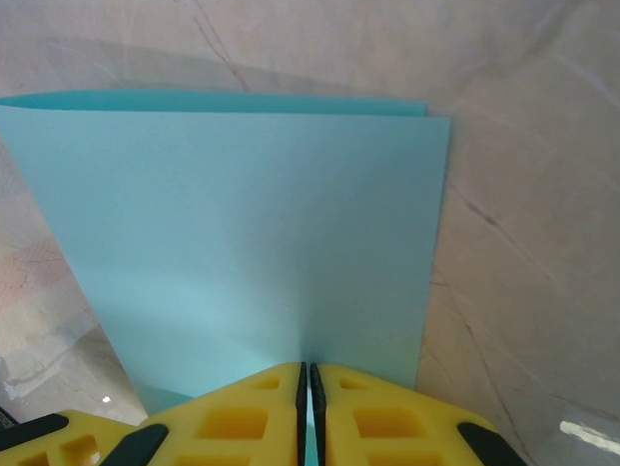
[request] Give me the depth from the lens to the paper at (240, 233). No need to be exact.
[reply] Estimated at 0.08 m.
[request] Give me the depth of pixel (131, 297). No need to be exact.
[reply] Estimated at 0.11 m.
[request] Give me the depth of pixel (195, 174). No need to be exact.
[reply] Estimated at 0.08 m.
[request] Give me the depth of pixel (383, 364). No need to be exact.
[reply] Estimated at 0.08 m.
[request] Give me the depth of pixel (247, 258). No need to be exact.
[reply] Estimated at 0.08 m.
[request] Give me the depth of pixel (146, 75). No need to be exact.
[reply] Estimated at 0.08 m.
